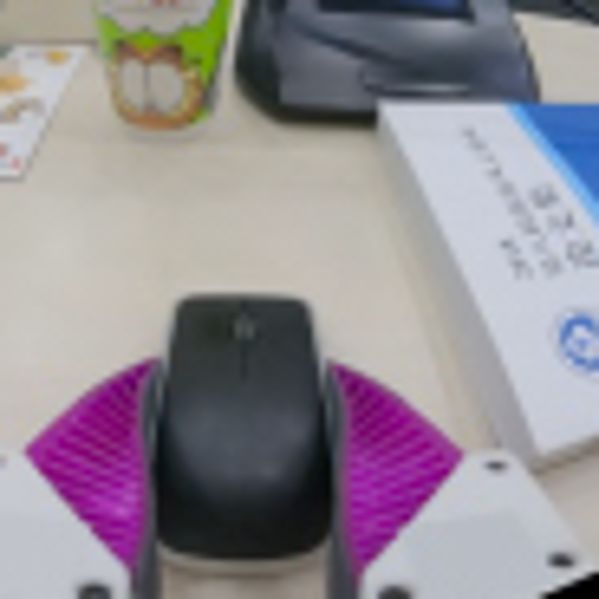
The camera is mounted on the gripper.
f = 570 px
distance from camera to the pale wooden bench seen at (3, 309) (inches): 8.6
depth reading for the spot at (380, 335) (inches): 9.3
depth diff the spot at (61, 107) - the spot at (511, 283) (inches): 3.1
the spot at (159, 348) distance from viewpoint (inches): 8.7
